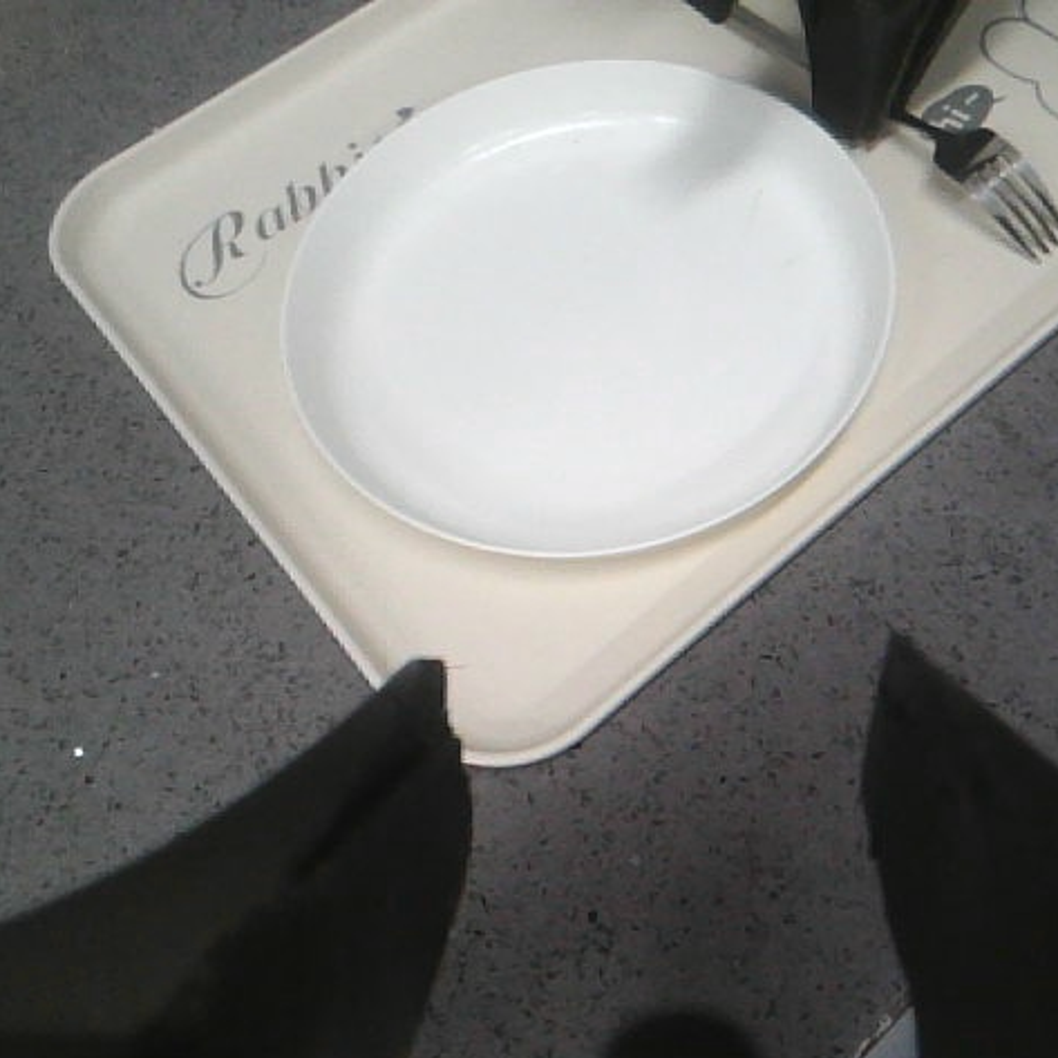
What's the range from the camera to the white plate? approx. 34.8 cm
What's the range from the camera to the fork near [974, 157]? approx. 34.4 cm
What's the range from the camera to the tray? approx. 37.7 cm
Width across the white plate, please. approx. 18.2 cm
